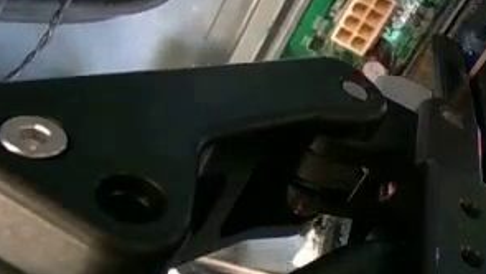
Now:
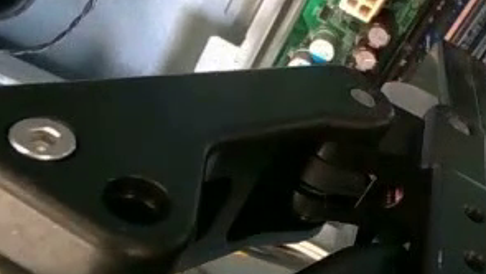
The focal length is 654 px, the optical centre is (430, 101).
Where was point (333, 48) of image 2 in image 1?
hidden
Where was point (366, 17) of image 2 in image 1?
[360, 50]
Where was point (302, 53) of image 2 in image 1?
hidden
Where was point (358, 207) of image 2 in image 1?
on the gripper
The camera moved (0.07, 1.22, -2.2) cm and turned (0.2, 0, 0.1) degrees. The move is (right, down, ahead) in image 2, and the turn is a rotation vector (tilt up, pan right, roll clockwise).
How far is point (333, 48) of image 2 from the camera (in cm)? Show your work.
In image 1: hidden, so can't triangulate
Depth ≈ 20.5 cm
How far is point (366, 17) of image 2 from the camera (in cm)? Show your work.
In image 1: (360, 50)
Lens distortion: small
Without the rotation = (360, 50) rotated by (-0.2, 0, -0.1) degrees = (360, 52)
Shift in y = 52 − 17 = 35 px
Pixels from centre = 52 − 101 = -49 px
Depth = (focal length × move down − pixels from centre × move ahead) / shift = (654 × 1.22 − (-49) × (-2.2)) / 35 = (797.88 − 107.8) / 35 = 690.08 / 35 = 19.7 cm
